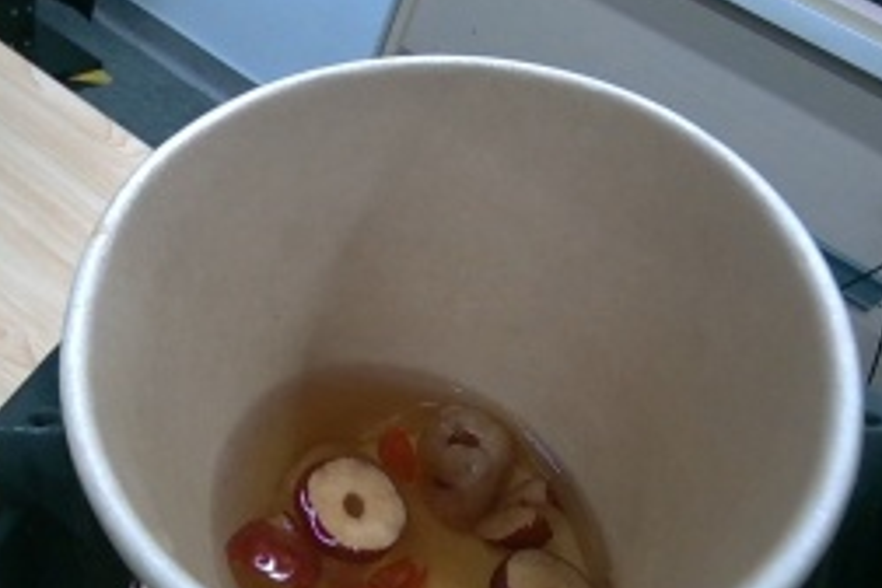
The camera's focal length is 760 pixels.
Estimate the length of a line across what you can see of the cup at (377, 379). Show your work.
Real span ~ 7.0 cm
Endpoints: (64, 379), (855, 379)
Span in the image = 855 - 64 = 791 px
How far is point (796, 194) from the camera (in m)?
1.258
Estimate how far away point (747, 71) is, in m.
1.220
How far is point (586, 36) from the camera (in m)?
1.340
